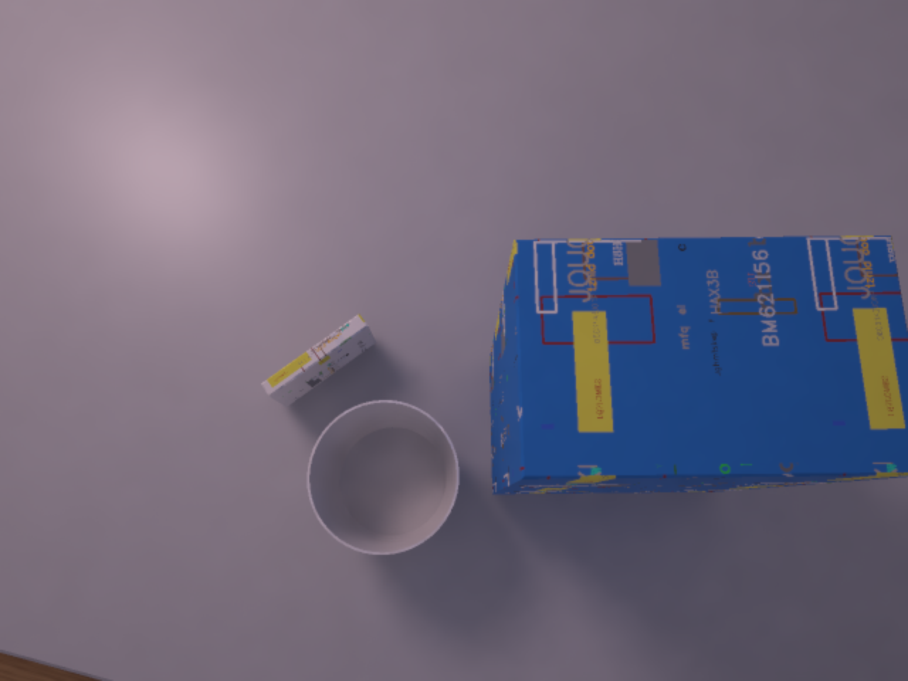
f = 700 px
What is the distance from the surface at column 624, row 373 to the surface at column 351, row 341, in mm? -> 181 mm.
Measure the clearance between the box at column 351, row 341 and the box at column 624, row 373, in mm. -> 62 mm.
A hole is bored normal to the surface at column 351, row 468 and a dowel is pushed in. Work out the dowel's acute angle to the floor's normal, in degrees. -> 1 degree.
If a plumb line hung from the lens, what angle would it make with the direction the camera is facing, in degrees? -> 14 degrees.
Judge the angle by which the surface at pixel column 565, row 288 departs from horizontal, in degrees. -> 0 degrees.
